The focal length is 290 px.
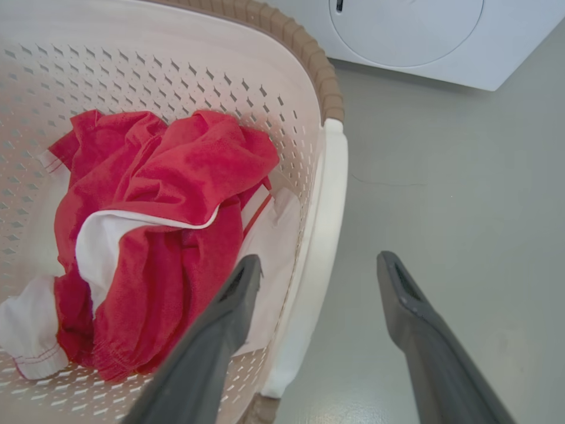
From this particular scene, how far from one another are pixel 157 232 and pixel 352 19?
0.781ft

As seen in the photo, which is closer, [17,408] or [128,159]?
[17,408]

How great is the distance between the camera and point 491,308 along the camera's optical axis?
0.23m

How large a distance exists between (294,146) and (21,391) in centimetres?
22.2

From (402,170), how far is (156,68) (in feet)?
0.73

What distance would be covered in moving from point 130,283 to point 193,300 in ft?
0.14

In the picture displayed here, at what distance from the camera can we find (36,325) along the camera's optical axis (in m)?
0.17

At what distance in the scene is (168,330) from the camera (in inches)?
7.80

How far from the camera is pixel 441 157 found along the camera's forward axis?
0.917 ft

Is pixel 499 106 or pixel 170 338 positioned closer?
pixel 170 338

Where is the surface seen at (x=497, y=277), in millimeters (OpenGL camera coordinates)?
(199, -60, -241)

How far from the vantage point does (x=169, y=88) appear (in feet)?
0.73

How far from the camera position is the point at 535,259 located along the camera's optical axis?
0.789ft

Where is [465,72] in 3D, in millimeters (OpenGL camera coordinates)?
(176, 135, -268)

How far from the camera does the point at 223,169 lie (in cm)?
19.7

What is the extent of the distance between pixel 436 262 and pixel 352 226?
0.09 m

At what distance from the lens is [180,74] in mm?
207

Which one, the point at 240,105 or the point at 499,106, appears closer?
the point at 240,105

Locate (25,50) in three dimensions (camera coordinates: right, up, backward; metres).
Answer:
(-0.166, 0.104, -0.202)

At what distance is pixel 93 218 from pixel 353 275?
19.7cm

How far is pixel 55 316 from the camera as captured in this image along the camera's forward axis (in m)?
0.17
